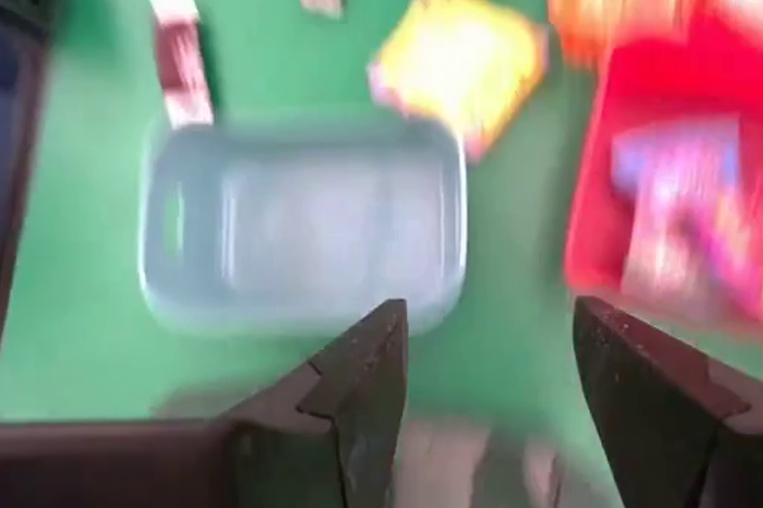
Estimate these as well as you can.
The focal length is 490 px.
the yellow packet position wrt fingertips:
left by 0.4 centimetres / up by 5.1 centimetres / forward by 19.9 centimetres
